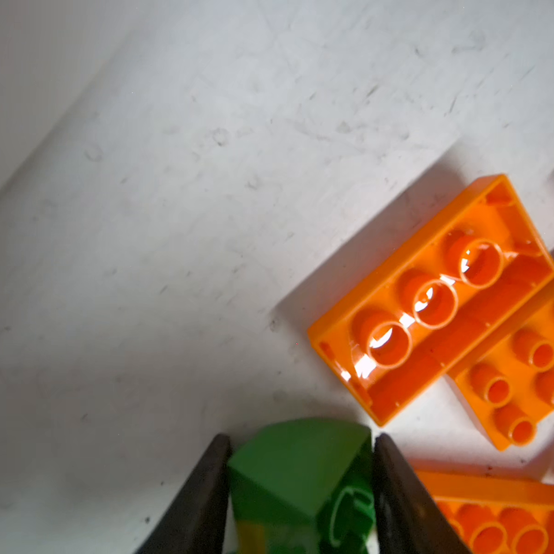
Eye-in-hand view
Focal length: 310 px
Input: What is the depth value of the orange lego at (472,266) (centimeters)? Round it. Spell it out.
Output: Nine centimetres
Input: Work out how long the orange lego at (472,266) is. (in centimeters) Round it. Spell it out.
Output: Six centimetres
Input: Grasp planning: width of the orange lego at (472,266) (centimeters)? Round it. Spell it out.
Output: Three centimetres
